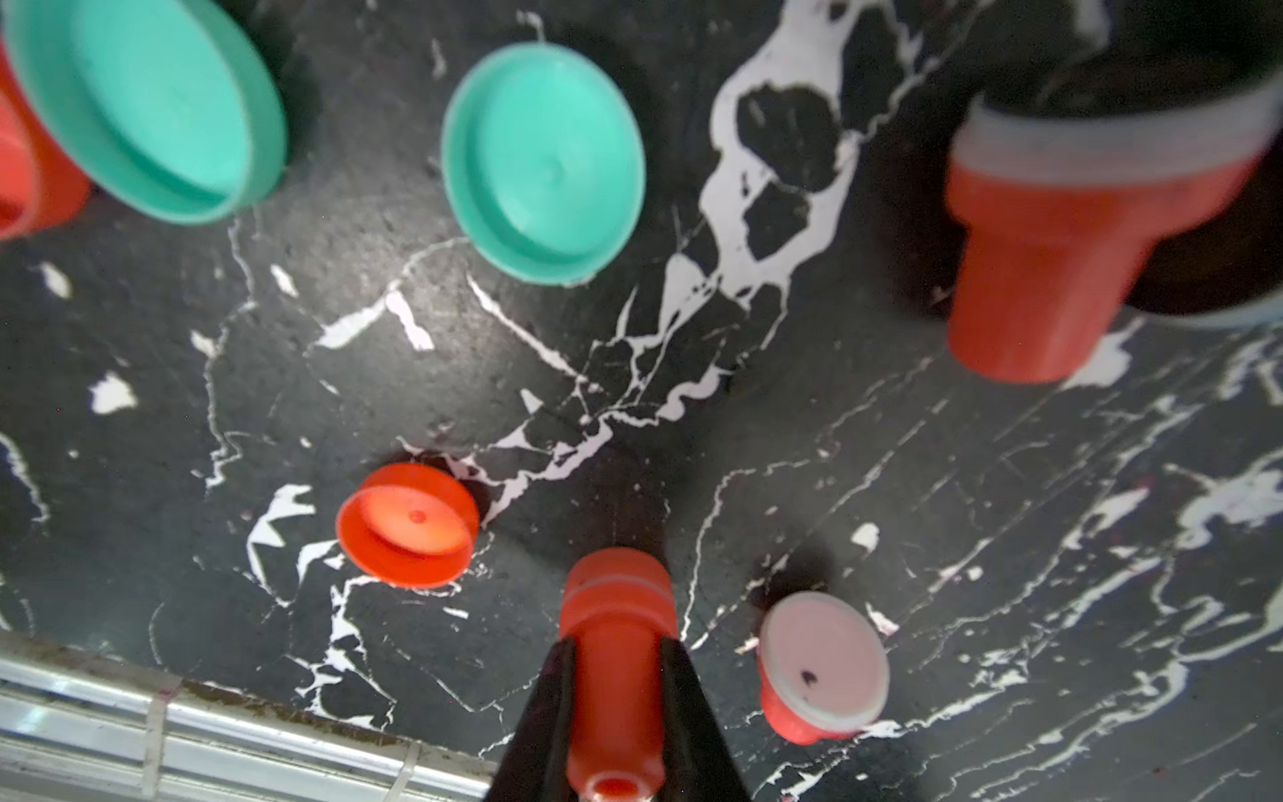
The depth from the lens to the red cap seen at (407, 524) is 0.09 meters.
